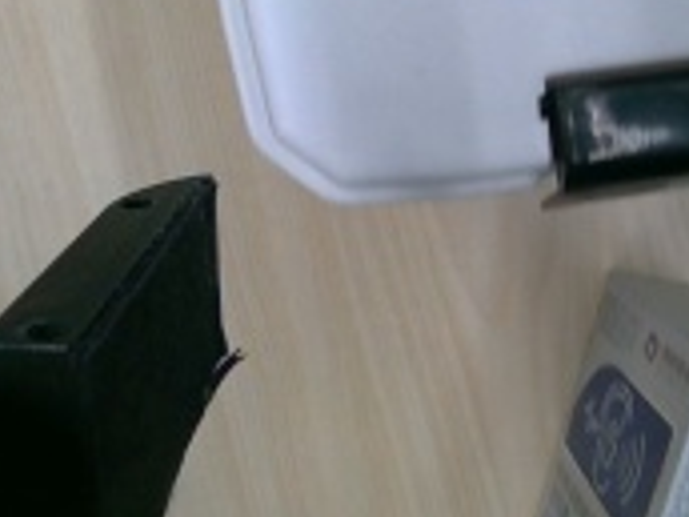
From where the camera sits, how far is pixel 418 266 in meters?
0.317

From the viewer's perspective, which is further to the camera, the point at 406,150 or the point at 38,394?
the point at 406,150

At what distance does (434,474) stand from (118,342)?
0.918 ft

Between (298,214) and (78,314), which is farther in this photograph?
(298,214)

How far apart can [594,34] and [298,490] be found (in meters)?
0.232

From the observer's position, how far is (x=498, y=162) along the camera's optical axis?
0.161 metres

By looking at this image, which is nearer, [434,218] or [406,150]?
[406,150]

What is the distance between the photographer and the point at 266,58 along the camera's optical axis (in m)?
0.156

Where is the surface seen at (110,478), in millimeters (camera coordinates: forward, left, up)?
(75, 19, -18)

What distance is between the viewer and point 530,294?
0.322 meters

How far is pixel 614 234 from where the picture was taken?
317 millimetres

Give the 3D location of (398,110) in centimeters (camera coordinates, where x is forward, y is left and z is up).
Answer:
(15.7, -1.0, 2.7)

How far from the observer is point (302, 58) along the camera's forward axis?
155 mm

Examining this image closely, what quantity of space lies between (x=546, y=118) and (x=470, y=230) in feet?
0.526

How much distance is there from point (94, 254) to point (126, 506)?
0.023m

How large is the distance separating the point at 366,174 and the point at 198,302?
72 millimetres

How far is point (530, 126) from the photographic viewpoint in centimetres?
15.9

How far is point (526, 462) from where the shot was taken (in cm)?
34.0

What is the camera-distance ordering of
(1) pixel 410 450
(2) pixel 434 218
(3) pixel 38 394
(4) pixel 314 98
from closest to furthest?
1. (3) pixel 38 394
2. (4) pixel 314 98
3. (2) pixel 434 218
4. (1) pixel 410 450

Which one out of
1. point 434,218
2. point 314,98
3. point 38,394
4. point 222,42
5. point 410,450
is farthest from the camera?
point 410,450

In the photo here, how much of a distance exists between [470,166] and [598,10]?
0.037 metres

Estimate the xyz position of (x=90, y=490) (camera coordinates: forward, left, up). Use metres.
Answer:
(0.073, 0.020, -0.018)

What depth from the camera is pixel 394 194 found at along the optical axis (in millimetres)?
165
